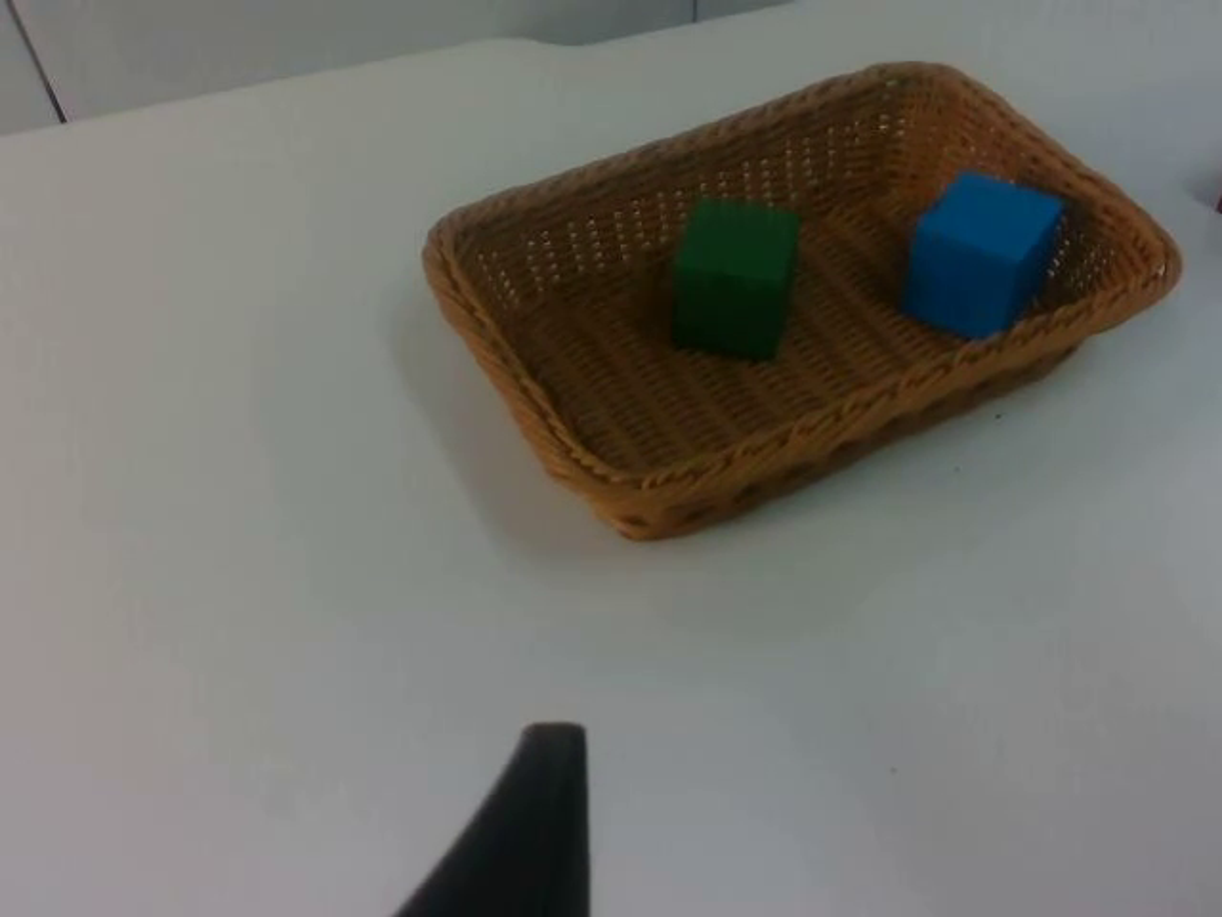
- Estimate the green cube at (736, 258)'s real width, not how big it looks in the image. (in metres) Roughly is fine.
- About 0.05 metres across.
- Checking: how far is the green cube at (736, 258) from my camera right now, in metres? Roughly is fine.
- Close to 0.51 metres.
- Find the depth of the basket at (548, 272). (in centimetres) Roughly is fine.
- Estimated at 55 centimetres.
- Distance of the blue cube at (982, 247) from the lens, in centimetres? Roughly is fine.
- It's about 50 centimetres away.
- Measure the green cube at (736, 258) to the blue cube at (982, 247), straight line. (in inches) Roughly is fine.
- The distance is about 4 inches.
